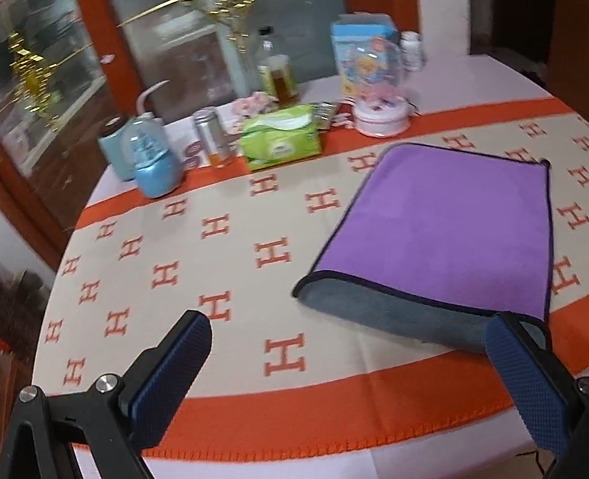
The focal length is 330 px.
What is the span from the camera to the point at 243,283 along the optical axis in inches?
17.01

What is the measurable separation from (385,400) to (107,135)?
2.344 ft

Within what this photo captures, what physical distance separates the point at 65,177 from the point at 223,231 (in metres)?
0.99

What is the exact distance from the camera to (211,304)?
0.42 metres

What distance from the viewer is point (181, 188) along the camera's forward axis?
2.027ft

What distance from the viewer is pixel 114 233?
586 mm

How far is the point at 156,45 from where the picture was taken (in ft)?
2.40

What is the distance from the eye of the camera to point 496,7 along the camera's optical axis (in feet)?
7.26

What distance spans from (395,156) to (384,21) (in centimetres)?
30.8

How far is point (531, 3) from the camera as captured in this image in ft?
5.77

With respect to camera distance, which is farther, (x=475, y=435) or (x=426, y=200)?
(x=426, y=200)

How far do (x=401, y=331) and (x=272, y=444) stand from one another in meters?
0.18

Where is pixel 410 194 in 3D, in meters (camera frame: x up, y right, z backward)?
(0.065, 0.167, -0.453)

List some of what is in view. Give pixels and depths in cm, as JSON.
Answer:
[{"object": "purple towel", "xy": [448, 228], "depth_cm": 39.7}]

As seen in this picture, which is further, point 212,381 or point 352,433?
point 212,381

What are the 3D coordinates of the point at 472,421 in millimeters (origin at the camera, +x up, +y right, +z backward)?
(-182, 164, -249)

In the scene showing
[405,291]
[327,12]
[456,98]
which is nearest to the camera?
[405,291]

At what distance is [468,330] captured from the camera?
0.975 ft
